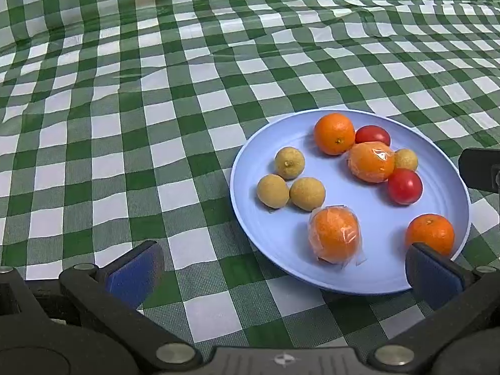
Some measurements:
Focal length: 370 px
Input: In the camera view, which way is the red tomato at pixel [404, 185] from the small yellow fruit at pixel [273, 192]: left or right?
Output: right
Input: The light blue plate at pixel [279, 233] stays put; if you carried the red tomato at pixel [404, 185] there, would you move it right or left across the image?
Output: left
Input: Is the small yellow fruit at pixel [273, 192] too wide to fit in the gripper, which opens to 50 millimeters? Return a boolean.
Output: false
